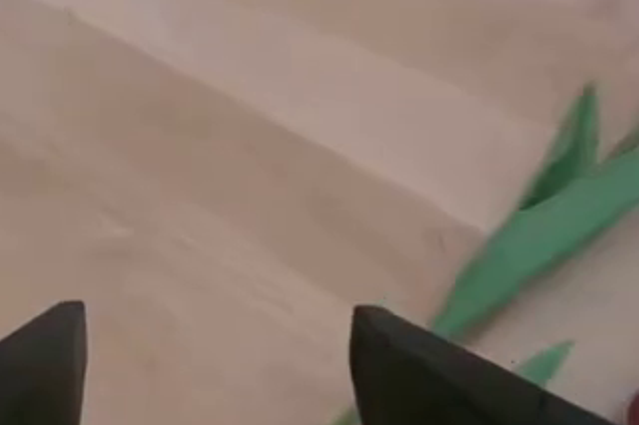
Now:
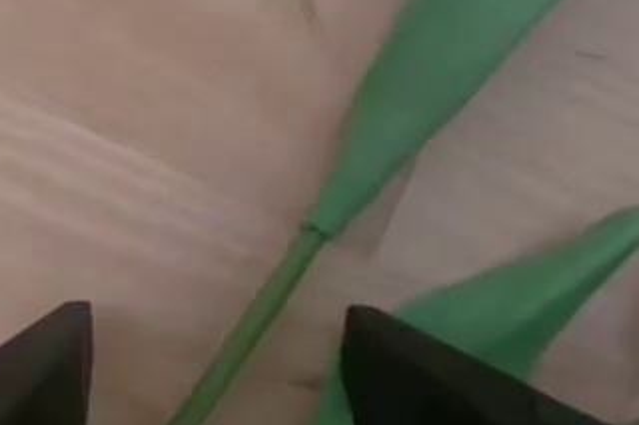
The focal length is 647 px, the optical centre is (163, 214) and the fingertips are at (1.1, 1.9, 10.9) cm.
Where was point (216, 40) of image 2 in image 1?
[388, 249]
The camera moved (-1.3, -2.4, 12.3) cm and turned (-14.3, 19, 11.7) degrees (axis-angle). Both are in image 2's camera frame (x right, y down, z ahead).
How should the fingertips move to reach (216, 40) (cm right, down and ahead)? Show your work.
Match in image 1: (388, 249)
Lens distortion: small
Without the rotation = (388, 249) rotated by (14.3, -19, -11.7) degrees = (154, 64)
Shift in x = 154 - 216 = -62 px
Pixels from centre = 154 - 163 = -9 px
Depth = (focal length * move right - pixels from centre * move ahead) / shift = (647 * (-1.3) - (-9) * 12.3) / (-62) = (-841.1 - (-110.7)) / (-62) = -730.4 / (-62) = 11.8 cm
Right of the camera = (x - centre x) * depth / focal length = (216 - 163) * 11.8 / 647 = 1.0 cm
Down from the camera = (y - centre y) * depth / focal length = (40 - 214) * 11.8 / 647 = -3.2 cm
Offset = (right, down, depth) - fingertips = (1.0, -3.2, 11.8) - (1.1, 1.9, 10.9) = (-0.1, -5.1, 0.9) cm
Would the fingertips close on that exact spot? no
